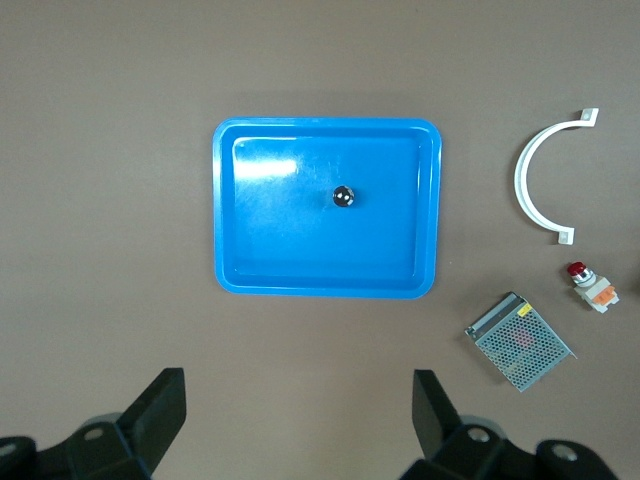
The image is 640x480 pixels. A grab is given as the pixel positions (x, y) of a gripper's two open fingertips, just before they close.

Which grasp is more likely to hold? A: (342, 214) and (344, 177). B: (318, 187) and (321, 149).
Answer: A

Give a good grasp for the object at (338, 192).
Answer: [[326, 196], [358, 196]]

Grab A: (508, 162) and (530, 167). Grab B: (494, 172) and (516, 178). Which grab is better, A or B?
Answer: A

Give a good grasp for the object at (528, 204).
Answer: [[507, 173], [527, 175]]

